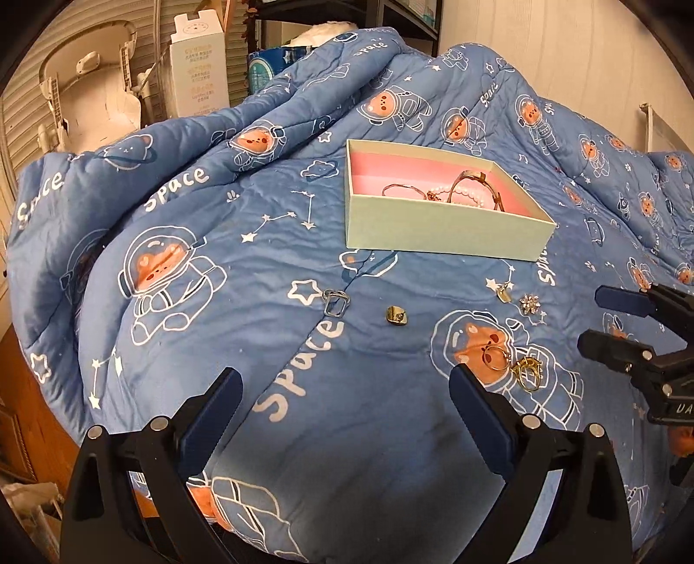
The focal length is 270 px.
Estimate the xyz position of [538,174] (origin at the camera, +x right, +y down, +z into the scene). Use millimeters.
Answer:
(380, -233, 385)

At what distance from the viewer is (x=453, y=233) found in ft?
0.659

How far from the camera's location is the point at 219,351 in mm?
133

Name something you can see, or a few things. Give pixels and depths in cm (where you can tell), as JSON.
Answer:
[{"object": "dark shelf", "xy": [390, 17]}, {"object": "sparkly brooch", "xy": [530, 302], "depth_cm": 17.7}, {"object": "gold pendant", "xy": [503, 294], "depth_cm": 19.0}, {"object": "white carton", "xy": [200, 65]}, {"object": "pale green box", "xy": [446, 236], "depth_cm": 20.4}, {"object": "silver ring", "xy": [335, 301]}]

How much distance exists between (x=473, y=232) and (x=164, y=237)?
0.835 ft

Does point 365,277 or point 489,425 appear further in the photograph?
point 365,277

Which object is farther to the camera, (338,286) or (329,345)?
(338,286)

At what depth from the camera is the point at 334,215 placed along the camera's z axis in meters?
0.243

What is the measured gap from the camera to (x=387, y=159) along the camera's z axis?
0.293 m

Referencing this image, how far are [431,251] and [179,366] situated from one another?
8.01 inches

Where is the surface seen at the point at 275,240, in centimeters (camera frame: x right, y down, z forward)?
(-5.6, -4.1, 20.4)

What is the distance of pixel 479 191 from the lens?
12.52 inches

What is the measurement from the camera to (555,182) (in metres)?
0.384

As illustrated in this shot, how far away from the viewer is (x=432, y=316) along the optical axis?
0.169m

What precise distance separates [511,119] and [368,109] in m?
0.304

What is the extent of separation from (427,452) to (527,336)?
0.119m

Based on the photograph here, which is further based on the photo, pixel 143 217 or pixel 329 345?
pixel 143 217

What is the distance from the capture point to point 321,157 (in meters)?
0.346
